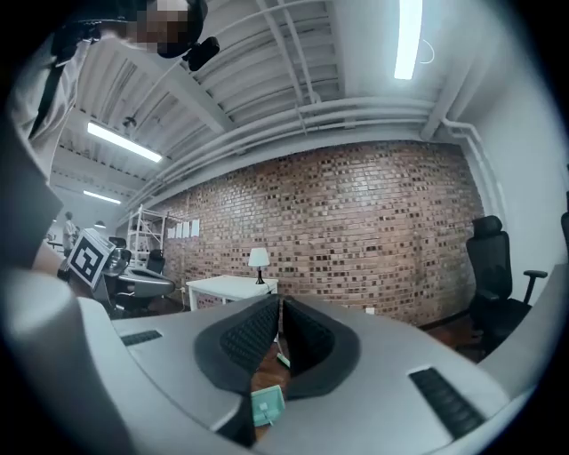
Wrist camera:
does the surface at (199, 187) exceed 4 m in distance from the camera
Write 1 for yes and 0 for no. 0
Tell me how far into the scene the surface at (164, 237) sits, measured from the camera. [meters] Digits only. 2.36
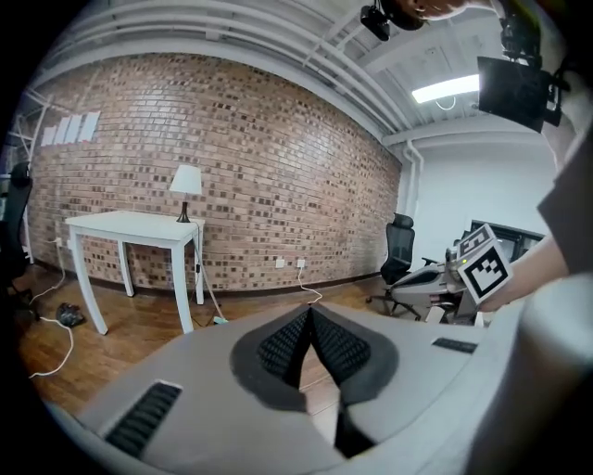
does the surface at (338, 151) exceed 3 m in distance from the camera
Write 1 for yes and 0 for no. 0
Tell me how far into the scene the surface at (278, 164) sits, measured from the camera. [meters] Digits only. 1.20
